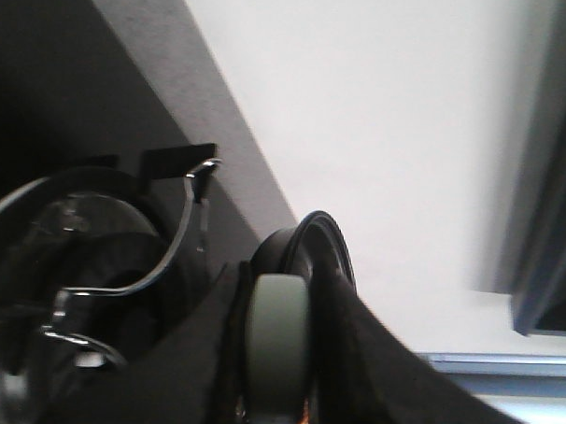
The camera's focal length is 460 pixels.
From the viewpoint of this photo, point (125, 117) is 307 mm away.
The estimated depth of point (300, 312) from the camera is 102 mm.
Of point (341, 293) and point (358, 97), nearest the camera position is point (341, 293).
